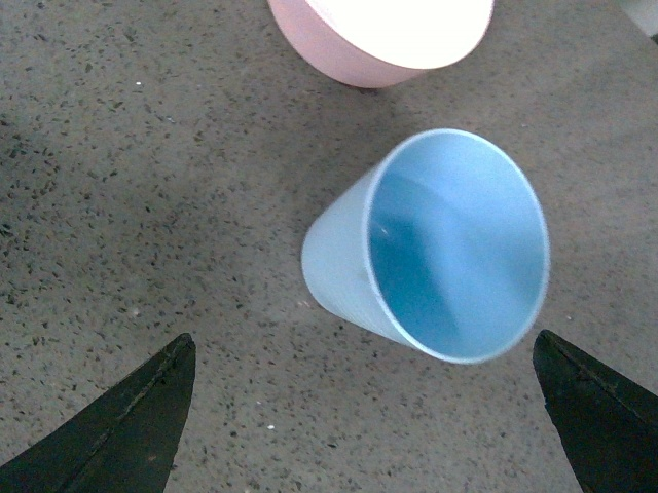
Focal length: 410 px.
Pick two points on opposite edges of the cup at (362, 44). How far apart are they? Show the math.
True size ≈ 8.9 cm
Endpoints: (290, 44), (477, 44)
Size in the image = 477 - 290 = 187 px
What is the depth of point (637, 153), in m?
0.32
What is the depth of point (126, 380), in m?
0.08
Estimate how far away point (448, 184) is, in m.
0.16
